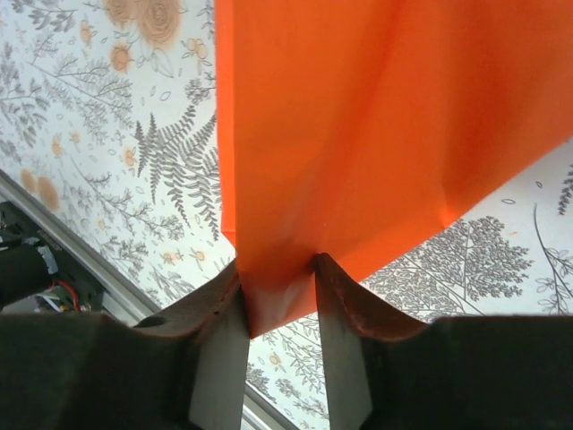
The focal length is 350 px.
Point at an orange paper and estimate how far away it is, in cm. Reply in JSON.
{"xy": [374, 116], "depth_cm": 15.8}
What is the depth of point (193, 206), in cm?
28.8
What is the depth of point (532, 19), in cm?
14.6
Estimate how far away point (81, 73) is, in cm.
31.2
